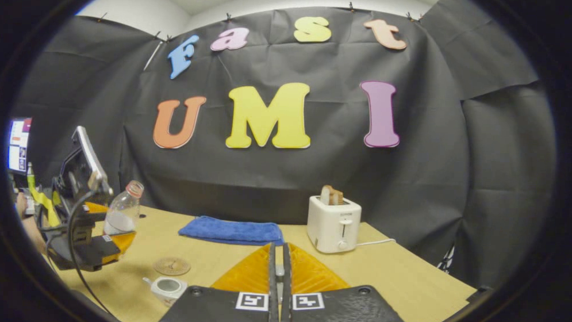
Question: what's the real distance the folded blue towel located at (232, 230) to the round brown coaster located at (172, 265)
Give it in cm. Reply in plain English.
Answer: Straight-line distance, the folded blue towel located at (232, 230) to the round brown coaster located at (172, 265): 27.9 cm.

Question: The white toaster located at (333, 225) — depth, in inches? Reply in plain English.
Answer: The camera is separated from the white toaster located at (333, 225) by 17.4 in.

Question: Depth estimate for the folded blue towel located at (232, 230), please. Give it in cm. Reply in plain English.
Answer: From where the picture was taken, the folded blue towel located at (232, 230) is about 58.1 cm away.

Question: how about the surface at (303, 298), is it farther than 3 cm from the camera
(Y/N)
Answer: Y.

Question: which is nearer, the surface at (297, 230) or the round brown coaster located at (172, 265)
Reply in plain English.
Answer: In the comparison between the surface at (297, 230) and the round brown coaster located at (172, 265), the closer to the camera is the round brown coaster located at (172, 265).

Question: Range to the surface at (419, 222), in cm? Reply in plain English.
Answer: Measured from the camera, the surface at (419, 222) is 54.3 cm away.

